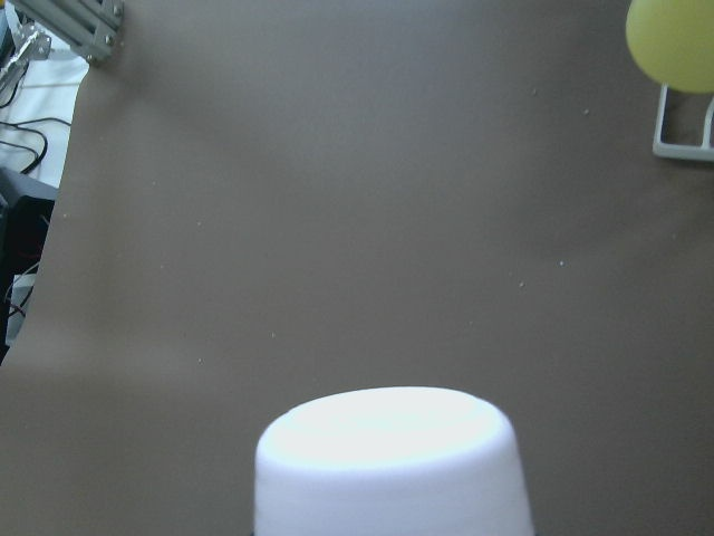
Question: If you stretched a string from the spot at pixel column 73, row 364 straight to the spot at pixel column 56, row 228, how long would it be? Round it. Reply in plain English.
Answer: ~0.14 metres

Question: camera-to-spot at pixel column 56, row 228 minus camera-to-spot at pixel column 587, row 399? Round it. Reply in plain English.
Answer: It's 0.19 metres deeper.

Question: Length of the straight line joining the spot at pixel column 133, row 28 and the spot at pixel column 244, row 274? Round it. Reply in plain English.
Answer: I get 0.30 metres.

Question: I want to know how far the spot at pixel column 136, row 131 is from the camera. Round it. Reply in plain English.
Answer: It's roughly 0.50 metres from the lens.

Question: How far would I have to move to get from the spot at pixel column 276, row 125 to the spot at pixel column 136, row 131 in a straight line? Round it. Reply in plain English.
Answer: 0.15 metres or so.

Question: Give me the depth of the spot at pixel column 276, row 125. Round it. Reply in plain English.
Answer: The spot at pixel column 276, row 125 sits about 0.44 metres away.

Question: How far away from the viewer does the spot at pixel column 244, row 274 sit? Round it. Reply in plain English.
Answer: Looks like 0.43 metres.

